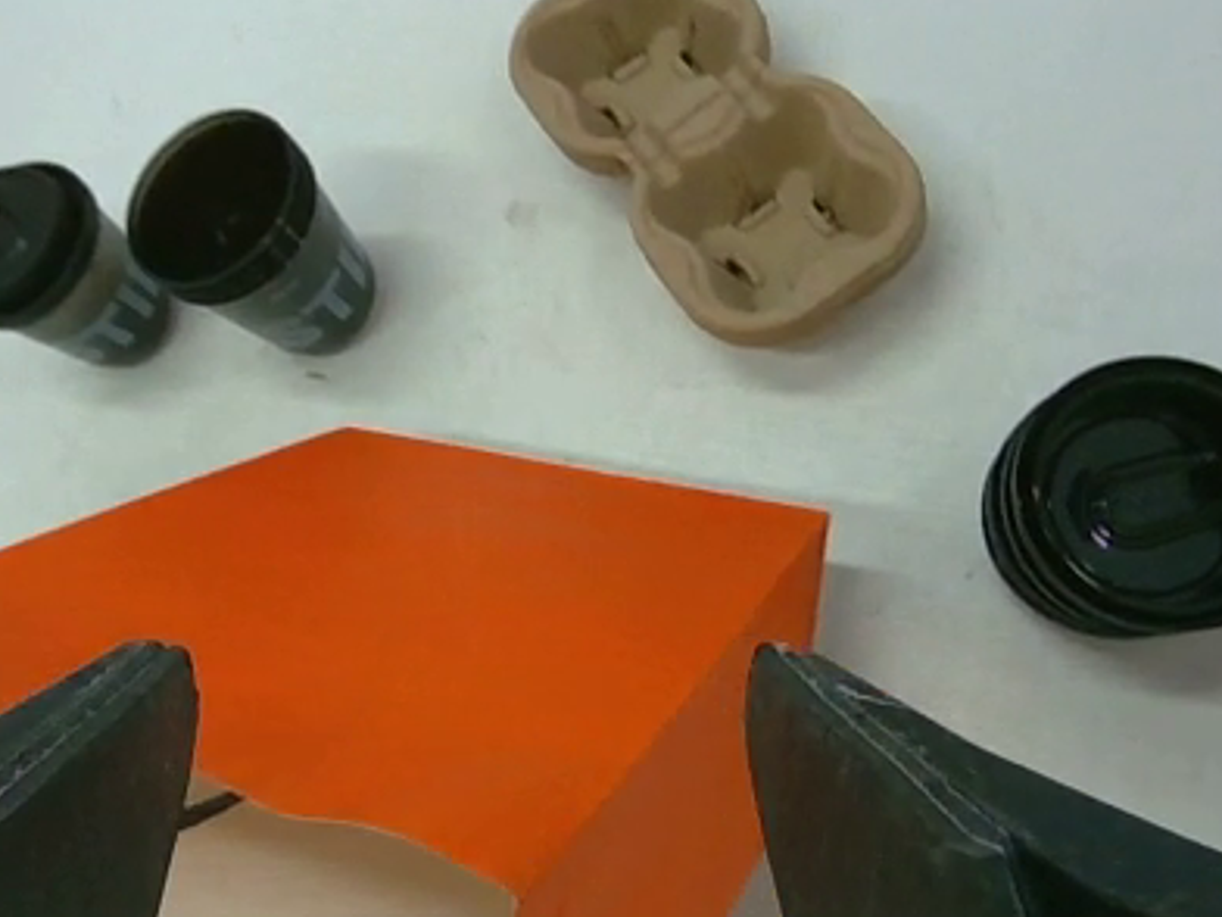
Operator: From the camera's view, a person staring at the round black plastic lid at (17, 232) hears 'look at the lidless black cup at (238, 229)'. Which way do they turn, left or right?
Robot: right
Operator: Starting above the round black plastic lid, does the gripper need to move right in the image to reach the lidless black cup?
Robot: yes
